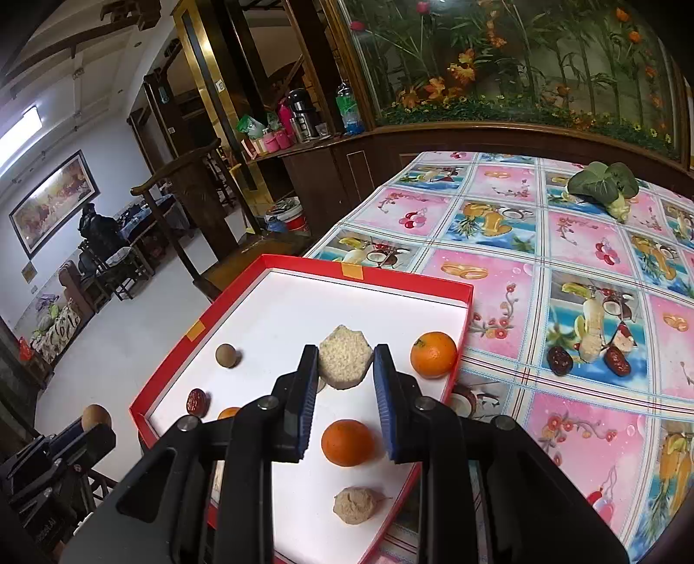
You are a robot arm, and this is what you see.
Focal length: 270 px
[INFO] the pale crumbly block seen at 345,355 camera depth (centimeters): 11.5
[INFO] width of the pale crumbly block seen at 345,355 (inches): 1.0
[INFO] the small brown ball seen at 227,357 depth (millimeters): 233
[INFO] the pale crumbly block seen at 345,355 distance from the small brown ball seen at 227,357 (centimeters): 16.7
